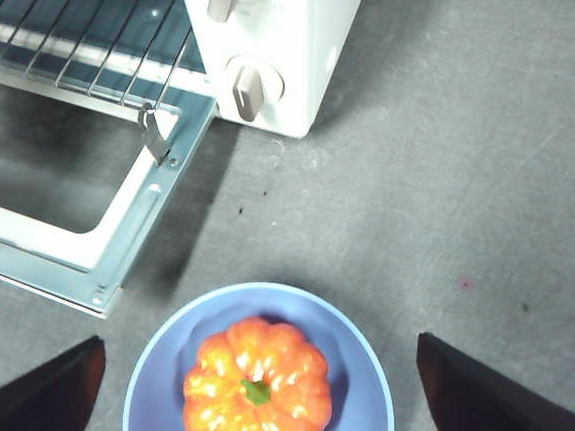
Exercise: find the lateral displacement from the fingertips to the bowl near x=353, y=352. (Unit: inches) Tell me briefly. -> Looks like 2.0 inches right.
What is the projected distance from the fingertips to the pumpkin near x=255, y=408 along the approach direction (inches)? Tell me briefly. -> 3.0 inches more.
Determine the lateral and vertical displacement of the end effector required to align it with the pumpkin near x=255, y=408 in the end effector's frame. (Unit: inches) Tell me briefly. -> It needs 0.1 inches left and 3.4 inches down.
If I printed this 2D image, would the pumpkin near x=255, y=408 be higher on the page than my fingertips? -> No.
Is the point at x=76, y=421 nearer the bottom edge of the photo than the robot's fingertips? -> Yes.
